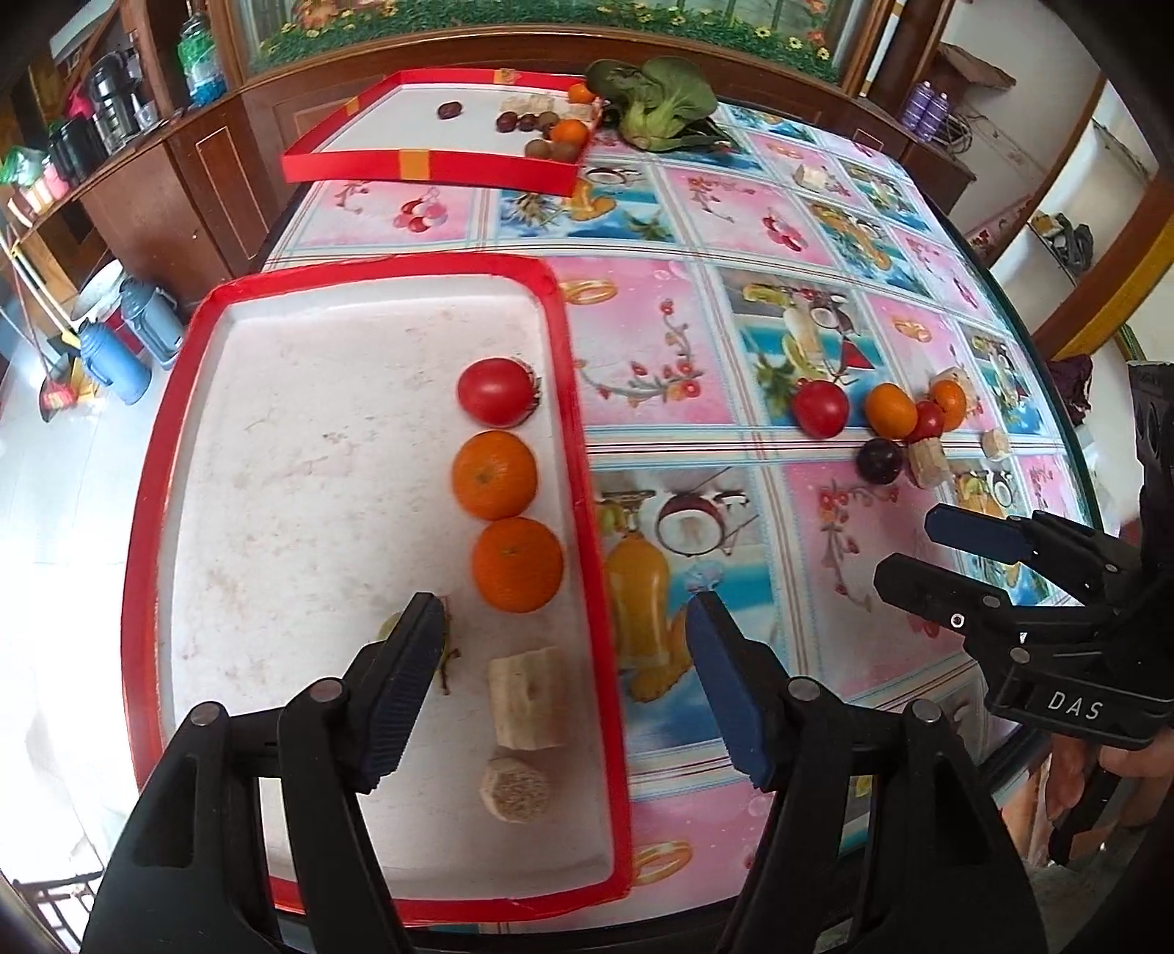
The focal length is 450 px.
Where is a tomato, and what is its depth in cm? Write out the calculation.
Pixel: (495, 392)
Edges: (456, 392), (538, 392)
Apparent size = 538 − 456 = 82 px
Real size ≈ 3.5 cm
Distance = focal length × real size ÷ apparent size = 450 × 3.5 ÷ 82 = 19.2 cm
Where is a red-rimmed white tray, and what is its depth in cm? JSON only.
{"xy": [294, 477], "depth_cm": 18.1}
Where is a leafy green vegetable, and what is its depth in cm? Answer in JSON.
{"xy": [659, 97], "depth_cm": 28.8}
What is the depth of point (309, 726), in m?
0.061
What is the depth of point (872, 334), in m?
0.268
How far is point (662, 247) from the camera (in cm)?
27.6
